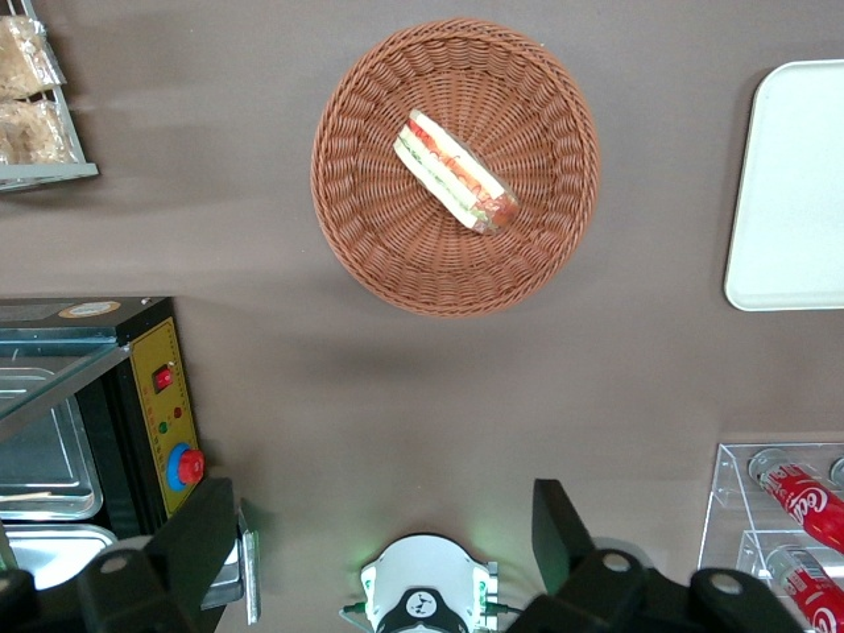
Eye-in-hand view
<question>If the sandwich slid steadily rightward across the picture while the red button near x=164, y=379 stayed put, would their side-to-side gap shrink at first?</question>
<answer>No</answer>
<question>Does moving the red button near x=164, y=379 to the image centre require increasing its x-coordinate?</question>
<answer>Yes</answer>
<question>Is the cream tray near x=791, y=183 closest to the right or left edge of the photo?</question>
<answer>Right</answer>
